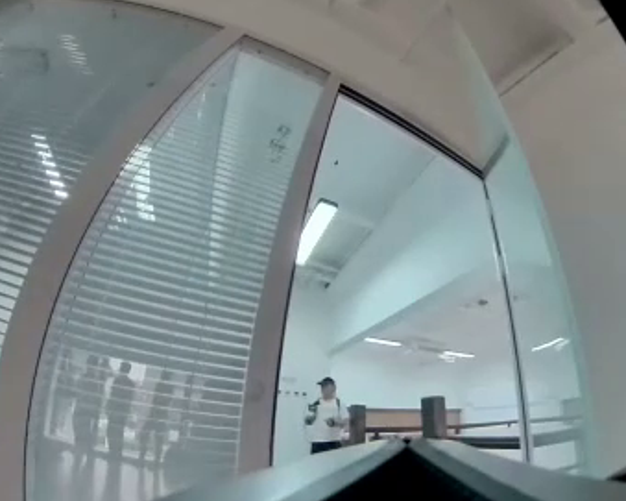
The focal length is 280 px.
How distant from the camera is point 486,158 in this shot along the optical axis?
1.386m

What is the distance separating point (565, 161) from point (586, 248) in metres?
0.609

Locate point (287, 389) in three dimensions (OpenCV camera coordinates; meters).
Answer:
(-0.454, 1.941, 3.778)

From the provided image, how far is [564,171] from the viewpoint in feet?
3.817

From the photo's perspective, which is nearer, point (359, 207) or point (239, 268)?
point (239, 268)

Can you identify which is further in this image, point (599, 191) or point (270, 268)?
point (599, 191)

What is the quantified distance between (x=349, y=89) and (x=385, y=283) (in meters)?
2.124

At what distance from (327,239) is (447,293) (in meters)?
2.269

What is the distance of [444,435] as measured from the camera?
1587 millimetres

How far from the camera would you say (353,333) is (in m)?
3.263

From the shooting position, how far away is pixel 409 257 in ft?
8.577

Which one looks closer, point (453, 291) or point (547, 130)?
point (547, 130)

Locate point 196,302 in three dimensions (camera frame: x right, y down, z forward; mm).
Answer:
(-235, 96, 568)

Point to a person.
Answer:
(324, 409)

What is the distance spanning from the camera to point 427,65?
173.3 centimetres

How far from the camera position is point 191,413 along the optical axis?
18.24 inches

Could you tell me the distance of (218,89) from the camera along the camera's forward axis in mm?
879

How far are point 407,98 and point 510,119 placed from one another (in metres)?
1.166
